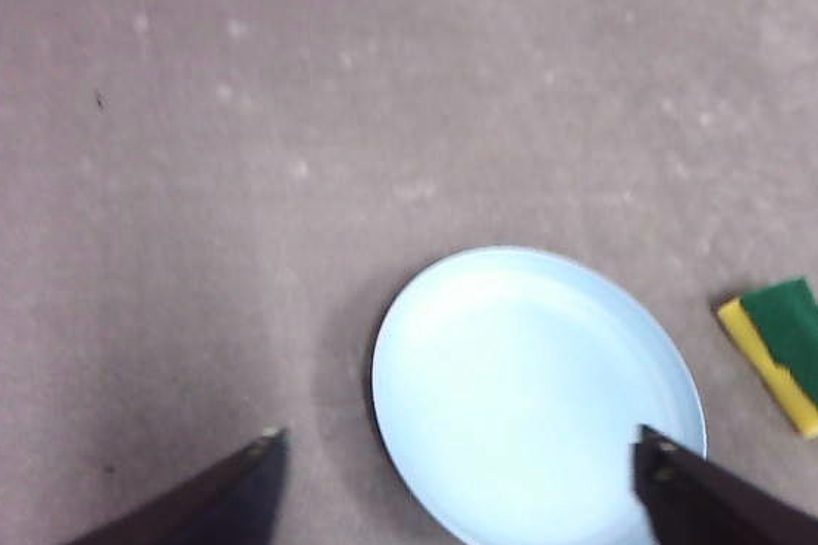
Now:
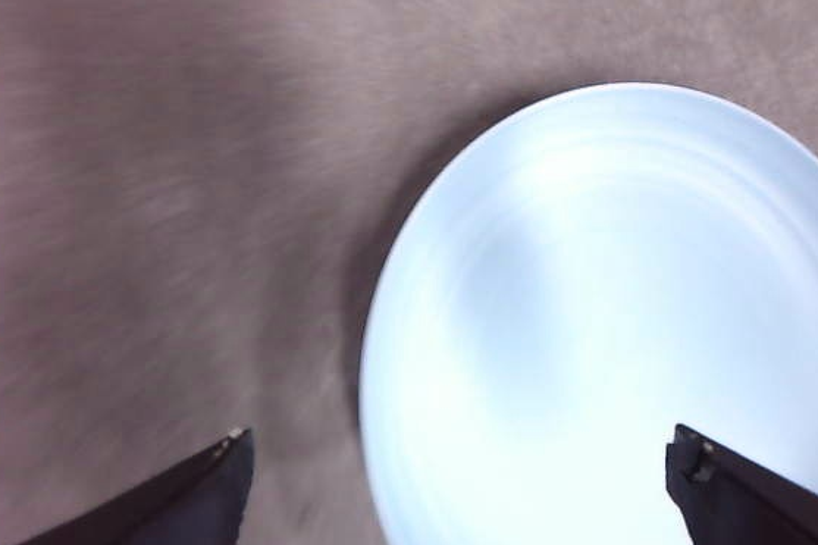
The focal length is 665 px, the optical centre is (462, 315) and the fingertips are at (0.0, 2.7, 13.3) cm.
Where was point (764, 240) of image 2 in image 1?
[609, 344]
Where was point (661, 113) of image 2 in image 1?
[535, 267]
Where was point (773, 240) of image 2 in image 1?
[614, 344]
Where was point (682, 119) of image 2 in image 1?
[553, 273]
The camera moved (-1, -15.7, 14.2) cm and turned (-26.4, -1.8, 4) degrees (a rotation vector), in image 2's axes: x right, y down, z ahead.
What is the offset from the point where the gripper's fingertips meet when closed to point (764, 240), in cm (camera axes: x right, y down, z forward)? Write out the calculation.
Match in image 1: (609, 344)
Lens distortion: small
Corrected for the turn = (609, 344) rotated by (26.4, 1.8, -4) degrees = (637, 6)
Disparity in y = 6 - 240 = -234 px
Pixels from centre = 6 - 315 = -309 px
Depth = (focal length * move down - pixels from centre * move ahead) / disparity = (665 * (-15.7) - (-309) * 14.2) / (-234) = (-10440.5 - (-4387.8)) / (-234) = -6052.7 / (-234) = 25.9 cm
Right of the camera = (x - centre x) * depth / focal length = (764 - 462) * 25.9 / 665 = 11.8 cm
Down from the camera = (y - centre y) * depth / focal length = (240 - 315) * 25.9 / 665 = -2.9 cm
Offset = (right, down, depth) - fingertips = (11.8, -2.9, 25.9) - (0.0, 2.7, 13.3) = (11.8, -5.6, 12.6) cm
Between the fingers? no
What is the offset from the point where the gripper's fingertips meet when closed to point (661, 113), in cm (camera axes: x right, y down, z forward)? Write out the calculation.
Match in image 1: (535, 267)
Lens distortion: small
Corrected for the turn = (535, 267) rotated by (26.4, 1.8, -4) degrees = (554, -85)
Disparity in y = -85 - 113 = -198 px
Pixels from centre = -85 - 315 = -400 px
Depth = (focal length * move down - pixels from centre * move ahead) / disparity = (665 * (-15.7) - (-400) * 14.2) / (-198) = (-10440.5 - (-5680)) / (-198) = -4760.5 / (-198) = 24.0 cm
Right of the camera = (x - centre x) * depth / focal length = (661 - 462) * 24.0 / 665 = 7.2 cm
Down from the camera = (y - centre y) * depth / focal length = (113 - 315) * 24.0 / 665 = -7.3 cm
Offset = (right, down, depth) - fingertips = (7.2, -7.3, 24.0) - (0.0, 2.7, 13.3) = (7.2, -10.0, 10.7) cm
Between the fingers? no
